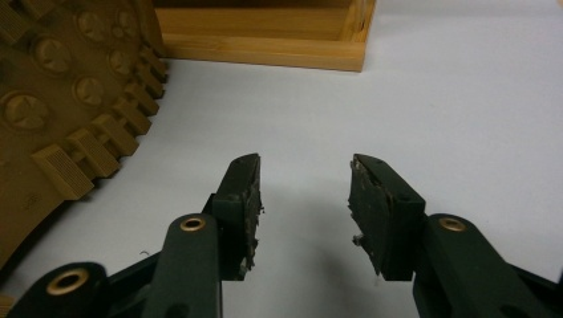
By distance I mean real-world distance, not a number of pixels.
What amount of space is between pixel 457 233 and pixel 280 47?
0.589ft

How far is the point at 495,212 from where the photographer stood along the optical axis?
0.13 metres

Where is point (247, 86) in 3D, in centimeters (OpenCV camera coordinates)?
(-2.4, -5.1, 20.4)

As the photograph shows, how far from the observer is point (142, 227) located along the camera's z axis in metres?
0.14

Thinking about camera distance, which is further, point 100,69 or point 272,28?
point 272,28

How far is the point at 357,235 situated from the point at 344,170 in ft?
0.12

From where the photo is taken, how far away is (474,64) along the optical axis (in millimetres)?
190

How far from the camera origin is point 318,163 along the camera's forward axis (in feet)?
0.51

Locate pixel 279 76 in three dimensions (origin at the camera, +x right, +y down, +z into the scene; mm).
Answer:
(-1, -59, 207)

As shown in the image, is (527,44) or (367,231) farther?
(527,44)

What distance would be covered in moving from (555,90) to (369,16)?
12.7 cm

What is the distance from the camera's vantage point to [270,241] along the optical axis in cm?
13.2

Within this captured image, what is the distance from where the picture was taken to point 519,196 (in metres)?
0.13

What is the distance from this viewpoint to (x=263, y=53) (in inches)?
8.27

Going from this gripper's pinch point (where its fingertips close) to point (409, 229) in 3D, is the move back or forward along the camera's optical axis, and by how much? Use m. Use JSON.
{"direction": "back", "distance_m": 0.041}

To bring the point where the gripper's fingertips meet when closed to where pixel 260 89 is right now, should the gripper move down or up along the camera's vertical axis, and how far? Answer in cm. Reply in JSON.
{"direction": "up", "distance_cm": 5.5}

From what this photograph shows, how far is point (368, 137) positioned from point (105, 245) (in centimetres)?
14.7

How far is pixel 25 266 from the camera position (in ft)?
0.45

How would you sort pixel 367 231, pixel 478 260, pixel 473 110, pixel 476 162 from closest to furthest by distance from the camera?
pixel 478 260 → pixel 367 231 → pixel 476 162 → pixel 473 110

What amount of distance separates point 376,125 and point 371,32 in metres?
0.10

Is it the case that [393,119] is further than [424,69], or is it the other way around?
[424,69]

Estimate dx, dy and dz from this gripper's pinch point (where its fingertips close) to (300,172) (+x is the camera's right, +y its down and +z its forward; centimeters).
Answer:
(0.2, 0.1, 4.1)

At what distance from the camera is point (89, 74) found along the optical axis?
143 mm

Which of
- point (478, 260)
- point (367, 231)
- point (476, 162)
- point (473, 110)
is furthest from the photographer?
point (473, 110)

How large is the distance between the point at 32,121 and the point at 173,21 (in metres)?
0.19

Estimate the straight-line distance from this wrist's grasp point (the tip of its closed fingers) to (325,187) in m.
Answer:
0.04

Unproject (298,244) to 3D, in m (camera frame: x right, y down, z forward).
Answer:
(0.008, 0.038, 0.129)
